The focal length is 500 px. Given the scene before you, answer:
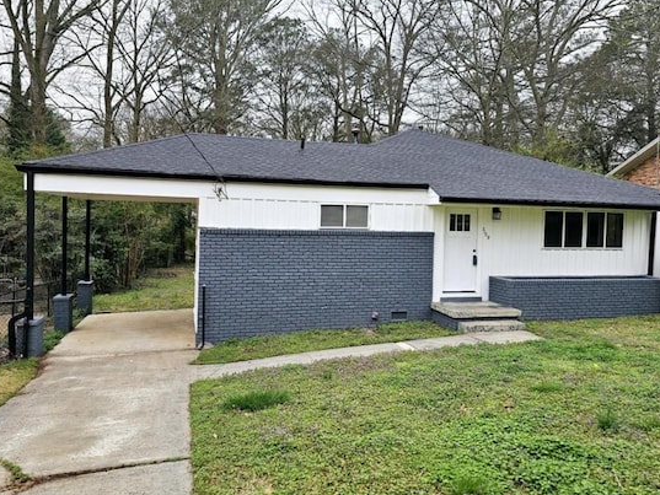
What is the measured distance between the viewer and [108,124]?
63.4 ft

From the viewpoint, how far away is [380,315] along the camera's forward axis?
9.86 meters

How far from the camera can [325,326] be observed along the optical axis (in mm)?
9534

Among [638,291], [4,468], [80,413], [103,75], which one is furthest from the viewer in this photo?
[103,75]

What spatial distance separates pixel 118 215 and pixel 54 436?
11.8 meters

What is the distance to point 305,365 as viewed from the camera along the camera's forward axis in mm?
7039

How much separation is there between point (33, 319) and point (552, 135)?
61.8 ft

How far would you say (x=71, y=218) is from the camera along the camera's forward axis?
14457 mm

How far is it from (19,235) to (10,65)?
7.80 metres

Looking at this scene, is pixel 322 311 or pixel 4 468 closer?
pixel 4 468

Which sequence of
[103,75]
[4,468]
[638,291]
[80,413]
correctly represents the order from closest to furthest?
[4,468] < [80,413] < [638,291] < [103,75]

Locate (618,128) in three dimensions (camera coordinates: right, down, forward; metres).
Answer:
(14.72, -6.08, 24.76)

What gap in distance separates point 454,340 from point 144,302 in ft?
28.4

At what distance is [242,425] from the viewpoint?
187 inches

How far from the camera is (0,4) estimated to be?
57.7ft

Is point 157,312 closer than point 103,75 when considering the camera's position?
Yes

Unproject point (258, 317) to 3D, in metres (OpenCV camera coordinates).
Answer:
(-1.29, 1.27, 9.12)

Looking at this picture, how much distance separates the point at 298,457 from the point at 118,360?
187 inches

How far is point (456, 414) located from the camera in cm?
485

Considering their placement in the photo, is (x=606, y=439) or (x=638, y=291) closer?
(x=606, y=439)

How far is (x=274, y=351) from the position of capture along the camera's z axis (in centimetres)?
803

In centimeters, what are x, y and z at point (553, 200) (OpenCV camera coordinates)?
(465, -97, 1018)

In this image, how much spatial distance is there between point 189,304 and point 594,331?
958 cm
